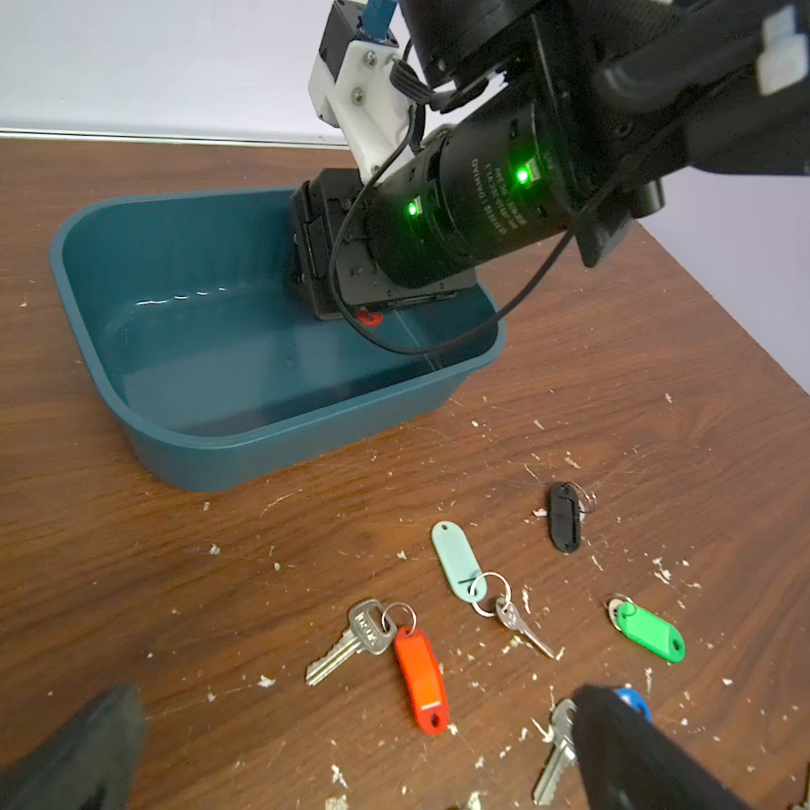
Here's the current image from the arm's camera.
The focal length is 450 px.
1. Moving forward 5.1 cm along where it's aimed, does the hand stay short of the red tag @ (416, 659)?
Yes
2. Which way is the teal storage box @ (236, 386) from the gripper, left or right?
Left, no doubt.
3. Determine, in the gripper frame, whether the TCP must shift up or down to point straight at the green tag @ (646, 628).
It's down in the gripper's frame.
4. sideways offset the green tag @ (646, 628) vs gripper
It's 18.9 cm to the right.
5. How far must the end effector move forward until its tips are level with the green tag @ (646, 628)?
14.3 cm more.
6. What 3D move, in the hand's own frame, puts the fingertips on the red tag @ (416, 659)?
You'd move 3.5 cm to the right, 11.1 cm down and 9.7 cm forward.
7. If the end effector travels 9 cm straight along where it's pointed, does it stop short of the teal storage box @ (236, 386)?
Yes
